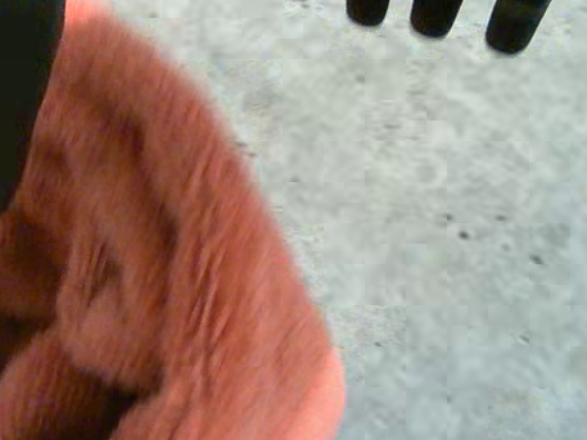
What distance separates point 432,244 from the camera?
528mm

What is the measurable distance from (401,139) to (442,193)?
0.070 m

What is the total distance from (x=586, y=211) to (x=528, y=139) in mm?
90

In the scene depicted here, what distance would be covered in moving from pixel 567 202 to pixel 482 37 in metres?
0.185

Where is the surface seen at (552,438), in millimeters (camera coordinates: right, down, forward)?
(261, 220, 523)

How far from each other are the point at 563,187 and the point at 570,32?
0.504ft

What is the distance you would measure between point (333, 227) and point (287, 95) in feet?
0.492

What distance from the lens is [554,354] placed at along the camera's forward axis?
0.518 metres

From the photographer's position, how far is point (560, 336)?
516 millimetres

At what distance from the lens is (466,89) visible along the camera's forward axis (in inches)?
20.21

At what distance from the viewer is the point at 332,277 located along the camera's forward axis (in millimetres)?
545

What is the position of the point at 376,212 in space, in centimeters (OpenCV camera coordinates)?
(8.7, -0.8, 53.4)

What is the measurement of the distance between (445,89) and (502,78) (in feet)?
0.187

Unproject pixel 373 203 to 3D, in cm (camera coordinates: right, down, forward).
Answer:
(8.3, -1.8, 53.4)

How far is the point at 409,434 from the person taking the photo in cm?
54.4

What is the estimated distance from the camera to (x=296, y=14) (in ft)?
1.747

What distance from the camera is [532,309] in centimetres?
51.8

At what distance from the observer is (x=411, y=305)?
53.5cm
